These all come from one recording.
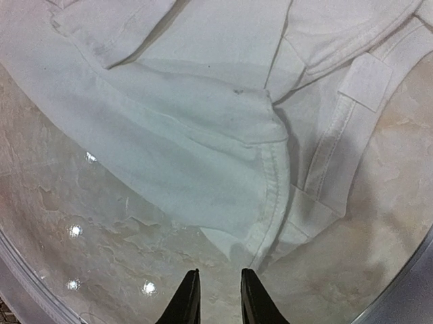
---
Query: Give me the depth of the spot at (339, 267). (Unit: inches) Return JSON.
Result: {"value_in": 5.5}
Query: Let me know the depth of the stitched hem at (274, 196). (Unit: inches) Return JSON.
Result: {"value_in": 5.1}
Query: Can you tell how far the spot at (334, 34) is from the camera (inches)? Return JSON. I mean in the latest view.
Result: {"value_in": 4.4}
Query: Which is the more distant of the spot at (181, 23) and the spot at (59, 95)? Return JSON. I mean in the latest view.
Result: {"value": "spot at (59, 95)"}
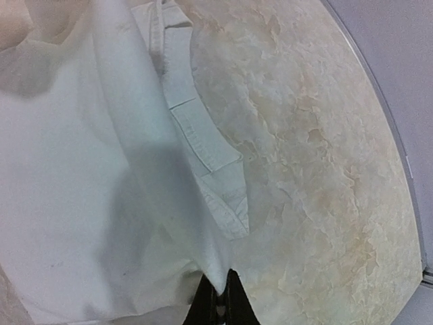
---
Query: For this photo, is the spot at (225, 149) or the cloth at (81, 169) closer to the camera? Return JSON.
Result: {"value": "cloth at (81, 169)"}
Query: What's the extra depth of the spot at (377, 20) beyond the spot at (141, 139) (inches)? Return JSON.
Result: {"value_in": 3.2}
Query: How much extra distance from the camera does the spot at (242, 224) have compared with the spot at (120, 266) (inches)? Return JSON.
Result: {"value_in": 2.3}
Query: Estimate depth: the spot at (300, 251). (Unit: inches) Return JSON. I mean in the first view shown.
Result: {"value_in": 5.7}
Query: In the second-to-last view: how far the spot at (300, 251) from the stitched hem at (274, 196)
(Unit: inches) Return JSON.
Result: {"value_in": 2.1}
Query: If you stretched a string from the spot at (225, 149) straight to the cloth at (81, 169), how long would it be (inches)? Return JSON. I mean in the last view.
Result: {"value_in": 4.6}
